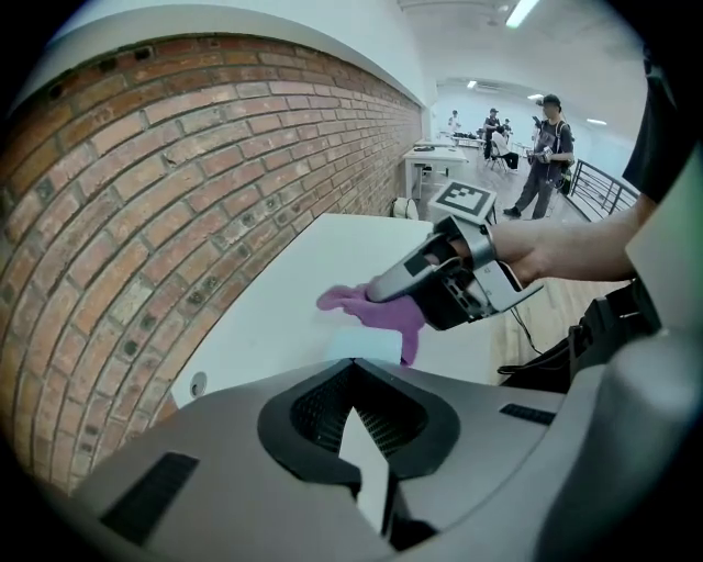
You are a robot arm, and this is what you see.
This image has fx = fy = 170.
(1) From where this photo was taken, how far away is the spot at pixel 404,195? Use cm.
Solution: 190.9 cm.
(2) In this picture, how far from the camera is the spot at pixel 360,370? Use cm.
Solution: 9.5 cm.
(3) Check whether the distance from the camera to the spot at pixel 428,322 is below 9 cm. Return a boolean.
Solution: False
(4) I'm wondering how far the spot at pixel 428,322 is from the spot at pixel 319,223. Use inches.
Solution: 22.1 in.
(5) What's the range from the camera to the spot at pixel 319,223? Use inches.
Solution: 24.8 in.
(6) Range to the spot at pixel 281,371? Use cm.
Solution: 28.0 cm.
